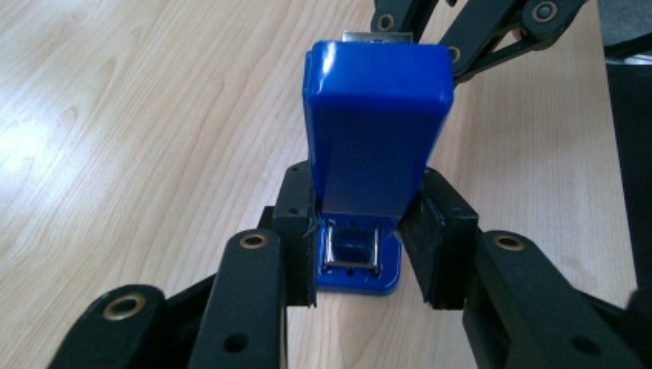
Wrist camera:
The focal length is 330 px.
In camera coordinates, the blue stapler at pixel column 375, row 131 has a depth of 0.064 m.
The camera is separated from pixel column 9, row 119 by 0.225 m.
Looking through the camera, pixel column 166, row 271 is about 0.172 m away.
Of pixel column 520, row 168 and pixel column 348, row 214, nearest the camera position is pixel column 348, row 214.
distance from pixel column 314, row 34 to the blue stapler at pixel column 375, row 131 is roughly 0.220 m
